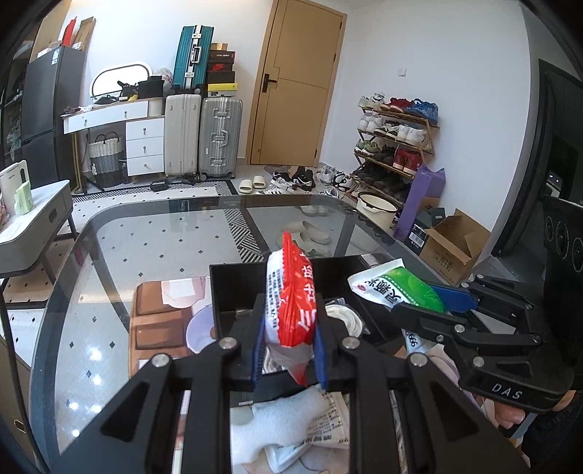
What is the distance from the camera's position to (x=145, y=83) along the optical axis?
1.163 m

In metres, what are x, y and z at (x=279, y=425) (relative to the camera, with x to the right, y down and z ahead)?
(-0.008, 0.134, 0.123)

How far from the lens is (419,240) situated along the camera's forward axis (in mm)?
1313

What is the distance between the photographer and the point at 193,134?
1541mm

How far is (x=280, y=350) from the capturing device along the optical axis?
94mm

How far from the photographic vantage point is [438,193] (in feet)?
4.368

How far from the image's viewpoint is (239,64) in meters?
1.674

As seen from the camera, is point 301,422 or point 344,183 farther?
point 344,183

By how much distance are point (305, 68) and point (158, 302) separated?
264.5 cm

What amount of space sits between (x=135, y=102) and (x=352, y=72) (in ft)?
7.113

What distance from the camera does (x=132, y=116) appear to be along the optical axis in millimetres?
1220

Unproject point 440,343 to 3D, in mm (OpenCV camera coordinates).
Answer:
(94, 63, 106)

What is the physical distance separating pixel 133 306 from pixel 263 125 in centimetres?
239.0

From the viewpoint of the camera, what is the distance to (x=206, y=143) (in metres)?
1.629

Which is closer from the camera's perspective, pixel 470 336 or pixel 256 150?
pixel 470 336

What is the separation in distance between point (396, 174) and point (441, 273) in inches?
35.24

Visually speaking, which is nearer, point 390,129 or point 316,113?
point 390,129

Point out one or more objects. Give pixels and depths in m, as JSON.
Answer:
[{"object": "black bin", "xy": [233, 288], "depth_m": 0.219}, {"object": "white towel", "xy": [277, 419], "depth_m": 0.127}, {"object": "red packet", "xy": [290, 303], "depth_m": 0.095}]
